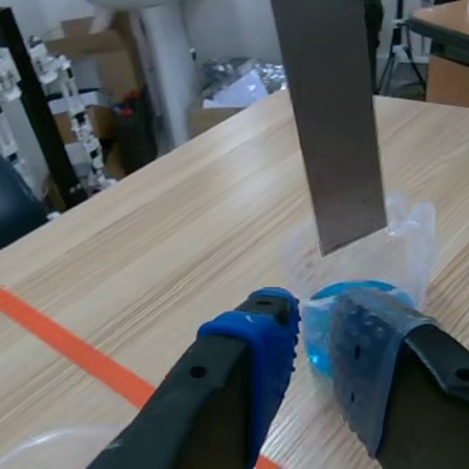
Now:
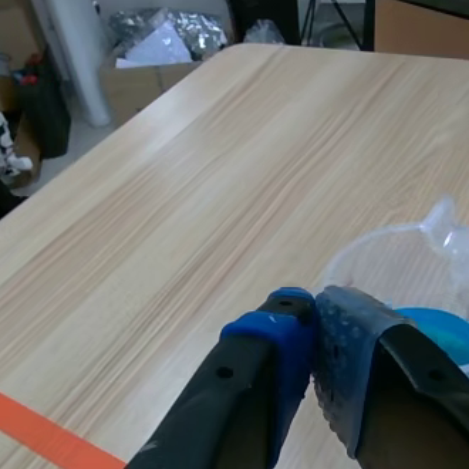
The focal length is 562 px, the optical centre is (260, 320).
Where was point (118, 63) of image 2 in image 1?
[205, 103]
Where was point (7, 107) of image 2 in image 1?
[103, 135]
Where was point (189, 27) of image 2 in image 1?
[273, 76]
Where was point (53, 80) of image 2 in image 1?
[146, 114]
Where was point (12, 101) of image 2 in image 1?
[108, 130]
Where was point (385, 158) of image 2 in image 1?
[389, 181]
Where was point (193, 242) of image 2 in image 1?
[220, 231]
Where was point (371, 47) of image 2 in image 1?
[424, 98]
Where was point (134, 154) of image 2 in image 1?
[189, 165]
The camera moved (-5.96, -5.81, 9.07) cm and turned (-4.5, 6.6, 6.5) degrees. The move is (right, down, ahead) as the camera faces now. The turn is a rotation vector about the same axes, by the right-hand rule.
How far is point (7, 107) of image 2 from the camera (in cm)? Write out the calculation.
In image 1: (103, 135)
Lens distortion: small
Corrected for the turn = (103, 135) rotated by (4.5, -6.6, -6.5) degrees = (0, 100)
Disparity in x = 0 - 7 = -7 px, too small to triangulate
Depth by eye: about 208.1 cm
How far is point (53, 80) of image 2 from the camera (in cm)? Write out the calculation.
In image 1: (146, 114)
Lens distortion: small
Corrected for the turn = (146, 114) rotated by (4.5, -6.6, -6.5) degrees = (45, 74)
Disparity in x = 45 - 53 = -8 px, too small to triangulate
Depth by eye: about 226.7 cm
